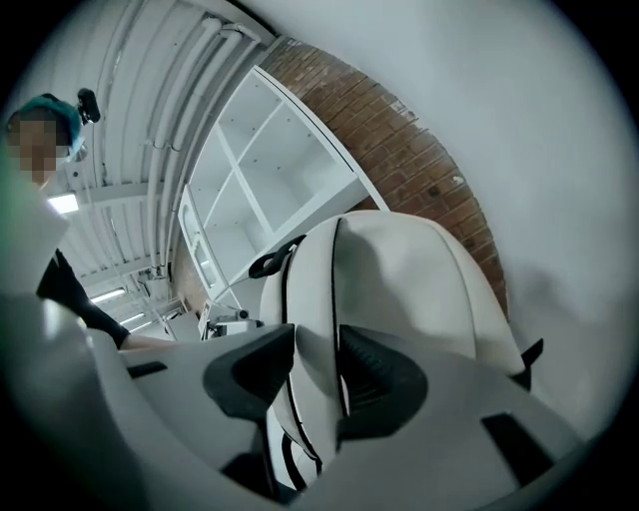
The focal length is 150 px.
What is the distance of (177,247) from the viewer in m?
1.946

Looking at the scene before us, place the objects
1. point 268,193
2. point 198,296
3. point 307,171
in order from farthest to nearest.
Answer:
point 198,296
point 307,171
point 268,193

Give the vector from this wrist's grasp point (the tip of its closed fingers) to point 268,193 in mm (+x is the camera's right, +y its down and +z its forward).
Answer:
(-169, -266, 391)

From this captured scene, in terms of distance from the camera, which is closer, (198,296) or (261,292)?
(261,292)

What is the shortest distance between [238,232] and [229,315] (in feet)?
2.198

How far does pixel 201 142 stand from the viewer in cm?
94.2

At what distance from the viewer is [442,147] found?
0.384 m

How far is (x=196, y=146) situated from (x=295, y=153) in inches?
45.36

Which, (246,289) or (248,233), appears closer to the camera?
(246,289)

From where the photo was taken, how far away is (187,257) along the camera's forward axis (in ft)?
5.716

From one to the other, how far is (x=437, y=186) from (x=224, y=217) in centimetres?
93.1

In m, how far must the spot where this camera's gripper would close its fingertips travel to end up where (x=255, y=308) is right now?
0.689

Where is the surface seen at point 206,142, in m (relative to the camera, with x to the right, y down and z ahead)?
(-0.525, -0.523, 0.515)

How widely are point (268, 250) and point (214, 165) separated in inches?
25.98

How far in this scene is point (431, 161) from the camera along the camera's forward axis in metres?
0.420

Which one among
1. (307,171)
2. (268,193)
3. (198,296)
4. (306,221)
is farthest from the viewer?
(198,296)

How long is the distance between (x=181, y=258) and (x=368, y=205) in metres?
2.777

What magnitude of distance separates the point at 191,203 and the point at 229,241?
30.3 cm

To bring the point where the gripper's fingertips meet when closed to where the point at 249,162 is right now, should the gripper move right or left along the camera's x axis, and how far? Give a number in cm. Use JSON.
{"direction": "left", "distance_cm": 23.6}

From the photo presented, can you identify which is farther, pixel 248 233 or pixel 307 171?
pixel 248 233

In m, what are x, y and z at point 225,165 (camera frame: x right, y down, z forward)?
(-0.529, -0.504, 0.709)

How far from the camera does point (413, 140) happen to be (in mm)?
426

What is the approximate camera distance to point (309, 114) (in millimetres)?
294

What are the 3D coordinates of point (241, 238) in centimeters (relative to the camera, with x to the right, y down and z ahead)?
(-44.3, -8.9, 81.3)

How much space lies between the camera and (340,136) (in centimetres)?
54.3

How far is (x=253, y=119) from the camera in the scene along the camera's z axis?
1.767ft

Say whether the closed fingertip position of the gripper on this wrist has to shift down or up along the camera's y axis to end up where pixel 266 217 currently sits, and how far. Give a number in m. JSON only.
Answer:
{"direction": "up", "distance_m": 0.163}
